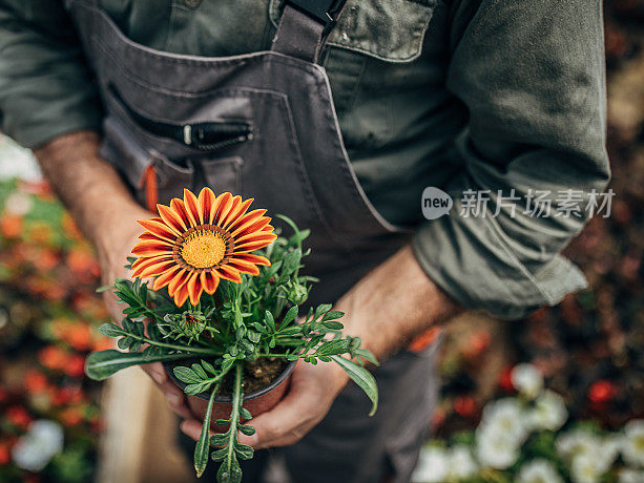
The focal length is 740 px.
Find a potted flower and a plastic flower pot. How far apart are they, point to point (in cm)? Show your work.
Potted flower: at (225, 318), depth ≈ 57.4 cm
Plastic flower pot: at (224, 401), depth ≈ 61.2 cm
Difference in the image plane ≈ 7.5 cm
Depth difference = 61.2 - 57.4 = 3.8 cm
Straight-line distance = sqrt(difference in the image plane^2 + depth difference^2) = sqrt(7.5^2 + 3.8^2) = 8.4 cm
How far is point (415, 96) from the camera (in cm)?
72.0
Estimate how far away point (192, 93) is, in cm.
72.1
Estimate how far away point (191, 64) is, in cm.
70.3
